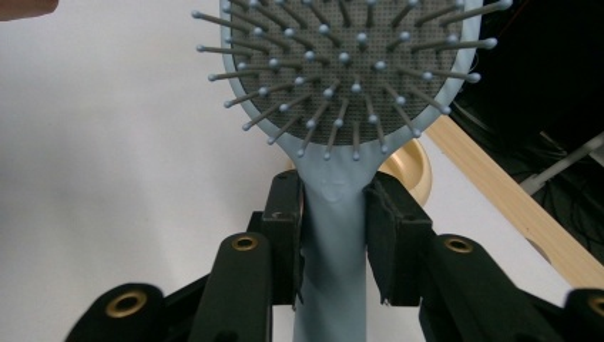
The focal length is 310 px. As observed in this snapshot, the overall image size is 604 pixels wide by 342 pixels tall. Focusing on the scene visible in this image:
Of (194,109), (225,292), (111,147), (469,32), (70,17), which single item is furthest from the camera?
(70,17)

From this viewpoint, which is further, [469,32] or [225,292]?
[469,32]

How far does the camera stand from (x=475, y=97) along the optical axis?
1473mm

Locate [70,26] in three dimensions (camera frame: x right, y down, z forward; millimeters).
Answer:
(-272, -170, 362)

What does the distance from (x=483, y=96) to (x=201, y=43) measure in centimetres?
141.6

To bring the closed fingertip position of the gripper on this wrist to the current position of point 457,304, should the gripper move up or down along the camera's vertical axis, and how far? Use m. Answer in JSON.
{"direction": "down", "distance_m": 0.017}

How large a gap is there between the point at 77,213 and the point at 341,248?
0.782 feet

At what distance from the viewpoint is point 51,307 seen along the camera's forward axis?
0.661ft

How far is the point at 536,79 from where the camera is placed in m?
1.172

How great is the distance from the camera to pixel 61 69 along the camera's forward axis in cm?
32.1

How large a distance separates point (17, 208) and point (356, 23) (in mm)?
282

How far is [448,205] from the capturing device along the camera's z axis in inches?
13.01

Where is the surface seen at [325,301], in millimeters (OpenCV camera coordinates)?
(7, 38, 91)

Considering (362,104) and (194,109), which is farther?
(194,109)

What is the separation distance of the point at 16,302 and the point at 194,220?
12.0cm

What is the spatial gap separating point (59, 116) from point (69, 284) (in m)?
0.164

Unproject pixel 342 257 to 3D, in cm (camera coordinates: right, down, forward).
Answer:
(1.2, 2.5, 9.1)

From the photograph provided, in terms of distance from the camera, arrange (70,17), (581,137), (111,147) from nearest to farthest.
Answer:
(111,147) < (70,17) < (581,137)

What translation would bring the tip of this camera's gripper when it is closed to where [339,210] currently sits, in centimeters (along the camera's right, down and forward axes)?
(0.2, 0.5, -2.1)

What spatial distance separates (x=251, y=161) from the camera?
305 mm

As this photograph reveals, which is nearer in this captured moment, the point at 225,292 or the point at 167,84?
the point at 225,292

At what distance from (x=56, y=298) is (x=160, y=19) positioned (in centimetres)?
35.3

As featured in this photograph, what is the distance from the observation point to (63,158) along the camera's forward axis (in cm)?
26.3

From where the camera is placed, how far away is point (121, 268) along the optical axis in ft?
0.735

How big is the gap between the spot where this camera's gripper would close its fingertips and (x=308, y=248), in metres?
0.027

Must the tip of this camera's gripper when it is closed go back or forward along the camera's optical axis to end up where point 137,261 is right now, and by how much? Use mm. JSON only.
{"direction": "forward", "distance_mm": 116}

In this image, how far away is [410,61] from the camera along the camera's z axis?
0.269 ft
